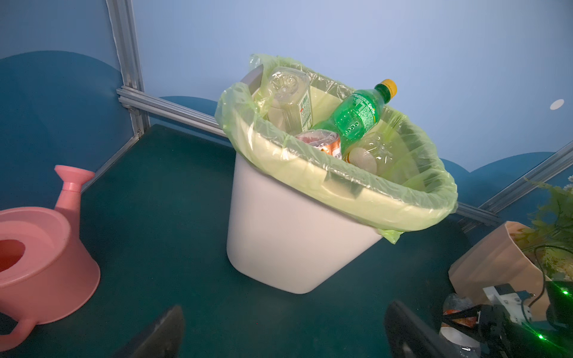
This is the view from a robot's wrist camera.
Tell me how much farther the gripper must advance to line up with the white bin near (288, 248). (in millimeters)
About 156 millimeters.
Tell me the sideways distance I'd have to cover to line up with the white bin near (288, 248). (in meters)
That's 0.010 meters to the right.
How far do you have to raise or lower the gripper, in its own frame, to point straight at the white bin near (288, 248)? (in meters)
Move the gripper 0.099 meters down.
